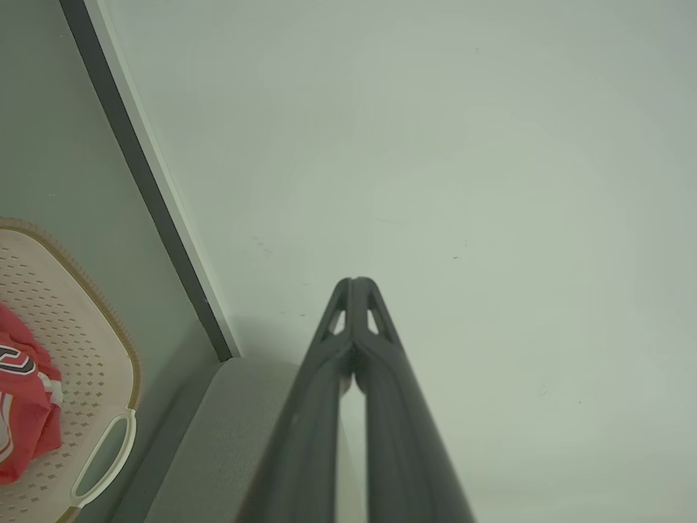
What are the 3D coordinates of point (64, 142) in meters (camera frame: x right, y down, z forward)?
(-0.417, -0.175, 0.513)

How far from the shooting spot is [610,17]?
0.472 metres

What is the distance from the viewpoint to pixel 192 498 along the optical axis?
537 millimetres

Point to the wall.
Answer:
(503,181)

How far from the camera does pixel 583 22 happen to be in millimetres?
482

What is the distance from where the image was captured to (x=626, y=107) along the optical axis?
51.7 cm

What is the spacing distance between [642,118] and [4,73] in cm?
87.8

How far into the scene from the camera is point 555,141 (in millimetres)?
565

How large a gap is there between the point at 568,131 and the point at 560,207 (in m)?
0.128

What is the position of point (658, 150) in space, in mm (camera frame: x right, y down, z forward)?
(483, -174, 535)

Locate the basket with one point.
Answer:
(103, 304)

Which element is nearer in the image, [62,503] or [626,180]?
[62,503]

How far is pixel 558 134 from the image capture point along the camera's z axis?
0.559 meters

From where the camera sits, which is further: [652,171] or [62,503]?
[652,171]

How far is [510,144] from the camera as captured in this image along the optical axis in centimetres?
58.3

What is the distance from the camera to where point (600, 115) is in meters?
0.530

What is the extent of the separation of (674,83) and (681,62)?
0.027 meters

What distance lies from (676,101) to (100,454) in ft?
3.011

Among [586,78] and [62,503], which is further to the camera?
[586,78]
